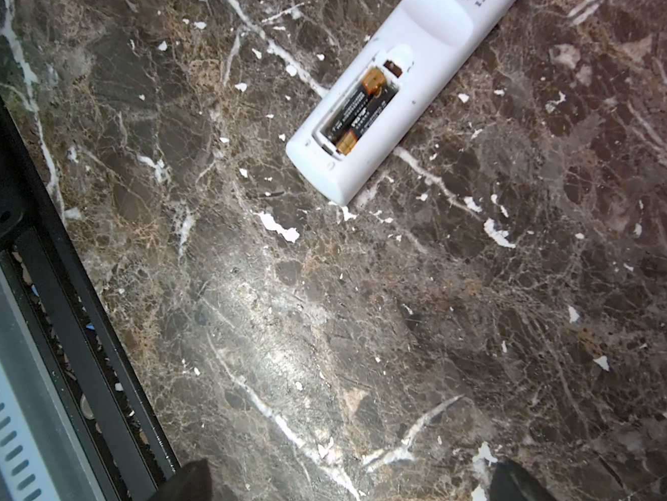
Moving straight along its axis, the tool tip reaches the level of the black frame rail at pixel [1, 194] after nineteen centimetres.
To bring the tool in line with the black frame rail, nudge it left.
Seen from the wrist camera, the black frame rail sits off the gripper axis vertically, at three centimetres up.
